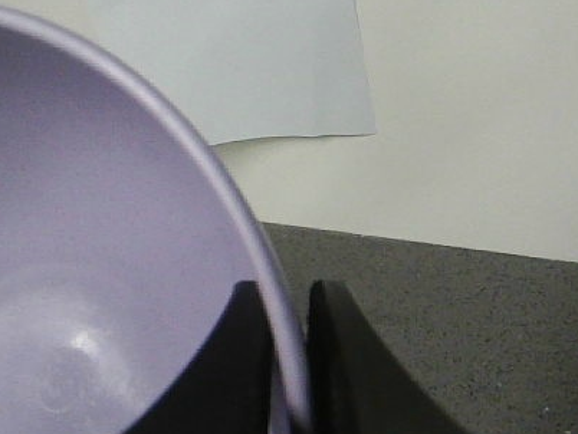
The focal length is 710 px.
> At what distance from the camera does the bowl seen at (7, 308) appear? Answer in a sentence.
In camera coordinates, the bowl seen at (7, 308) has a depth of 0.16 m.
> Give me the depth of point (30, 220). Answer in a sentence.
The estimated depth of point (30, 220) from the camera is 0.16 m.
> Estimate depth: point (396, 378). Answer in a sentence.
The depth of point (396, 378) is 0.09 m.
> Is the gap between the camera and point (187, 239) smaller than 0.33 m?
yes
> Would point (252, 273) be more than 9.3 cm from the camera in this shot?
yes
